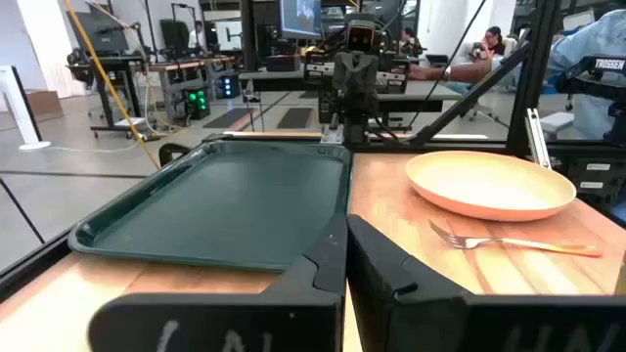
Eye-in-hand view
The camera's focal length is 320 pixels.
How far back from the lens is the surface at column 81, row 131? 4481 millimetres
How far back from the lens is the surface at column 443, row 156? 627 millimetres
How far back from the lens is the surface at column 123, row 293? 343 millimetres
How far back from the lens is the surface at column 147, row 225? 474 millimetres
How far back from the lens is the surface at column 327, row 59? 587 millimetres
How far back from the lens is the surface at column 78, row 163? 3262 millimetres
